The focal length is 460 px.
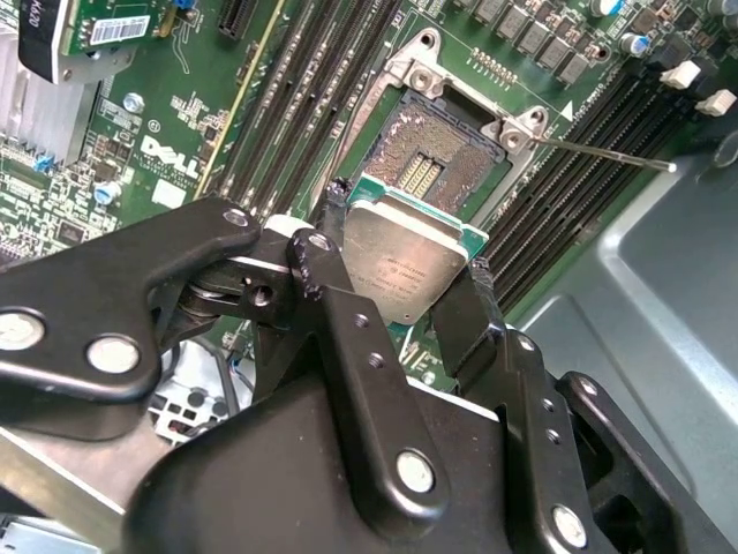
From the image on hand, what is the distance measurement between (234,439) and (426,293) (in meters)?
0.103

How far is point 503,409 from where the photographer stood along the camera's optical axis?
0.100 meters

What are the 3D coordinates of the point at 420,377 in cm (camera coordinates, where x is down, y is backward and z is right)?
(6.1, -27.0, 3.1)

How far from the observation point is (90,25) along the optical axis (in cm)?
12.0

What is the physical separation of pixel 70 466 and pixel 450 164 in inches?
6.97

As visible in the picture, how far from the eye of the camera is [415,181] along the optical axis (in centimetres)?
20.4

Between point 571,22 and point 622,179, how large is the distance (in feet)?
0.232

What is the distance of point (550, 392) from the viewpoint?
10.1 centimetres

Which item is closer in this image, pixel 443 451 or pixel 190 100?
pixel 443 451

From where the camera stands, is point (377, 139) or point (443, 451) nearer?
point (443, 451)

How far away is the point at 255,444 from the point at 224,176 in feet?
0.533

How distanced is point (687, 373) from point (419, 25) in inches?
6.21

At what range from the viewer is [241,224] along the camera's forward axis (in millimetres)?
103

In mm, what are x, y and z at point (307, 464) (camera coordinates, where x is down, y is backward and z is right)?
(26, -63, -8)

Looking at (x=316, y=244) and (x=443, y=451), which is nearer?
(x=443, y=451)

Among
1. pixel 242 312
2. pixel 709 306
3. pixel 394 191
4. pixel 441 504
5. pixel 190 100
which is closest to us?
pixel 441 504

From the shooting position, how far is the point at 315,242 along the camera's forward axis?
111mm

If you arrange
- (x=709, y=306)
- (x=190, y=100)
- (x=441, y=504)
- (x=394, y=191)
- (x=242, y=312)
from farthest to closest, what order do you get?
(x=190, y=100)
(x=709, y=306)
(x=394, y=191)
(x=242, y=312)
(x=441, y=504)

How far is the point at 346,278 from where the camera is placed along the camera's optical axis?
0.102 m

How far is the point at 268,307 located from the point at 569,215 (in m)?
0.160

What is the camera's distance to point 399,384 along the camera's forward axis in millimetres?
76

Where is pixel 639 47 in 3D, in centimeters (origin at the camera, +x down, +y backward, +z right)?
(-8.5, -16.9, 10.2)

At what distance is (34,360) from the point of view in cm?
5.4
